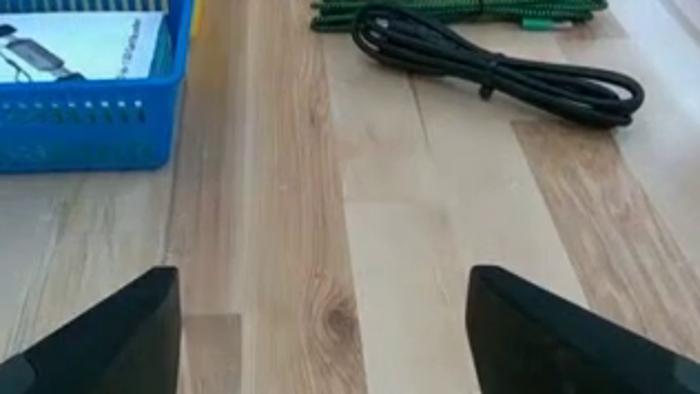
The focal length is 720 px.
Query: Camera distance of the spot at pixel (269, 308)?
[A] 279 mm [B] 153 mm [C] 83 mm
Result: A
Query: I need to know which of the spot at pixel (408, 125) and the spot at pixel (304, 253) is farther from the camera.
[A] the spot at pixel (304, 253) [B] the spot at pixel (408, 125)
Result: B
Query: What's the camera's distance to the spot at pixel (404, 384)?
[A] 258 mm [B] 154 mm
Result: A
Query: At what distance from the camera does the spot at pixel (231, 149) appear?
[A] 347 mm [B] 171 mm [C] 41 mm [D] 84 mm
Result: A
